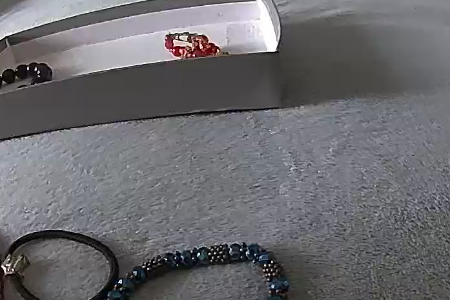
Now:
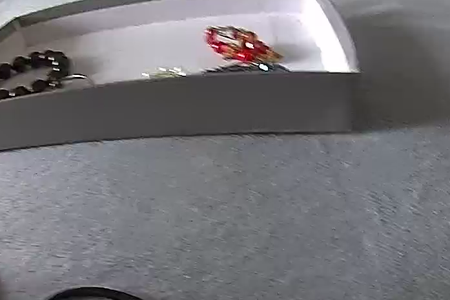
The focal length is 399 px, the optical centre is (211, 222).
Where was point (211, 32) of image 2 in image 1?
[169, 38]
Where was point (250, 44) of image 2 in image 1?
[201, 46]
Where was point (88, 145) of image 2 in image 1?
[60, 132]
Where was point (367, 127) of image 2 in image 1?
[296, 103]
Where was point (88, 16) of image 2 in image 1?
[70, 33]
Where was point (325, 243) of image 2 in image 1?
[244, 189]
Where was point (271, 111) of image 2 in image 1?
[207, 93]
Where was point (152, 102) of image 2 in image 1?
[109, 91]
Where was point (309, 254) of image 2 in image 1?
[228, 197]
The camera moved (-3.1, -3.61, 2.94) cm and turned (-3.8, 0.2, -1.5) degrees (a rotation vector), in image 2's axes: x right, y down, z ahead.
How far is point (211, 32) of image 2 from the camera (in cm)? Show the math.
Same point in image 1: (169, 38)
Lens distortion: too large to triangulate
Estimated depth ≈ 25.9 cm
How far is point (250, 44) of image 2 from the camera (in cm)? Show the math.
Same point in image 1: (201, 46)
Lens distortion: too large to triangulate
Estimated depth ≈ 25.3 cm
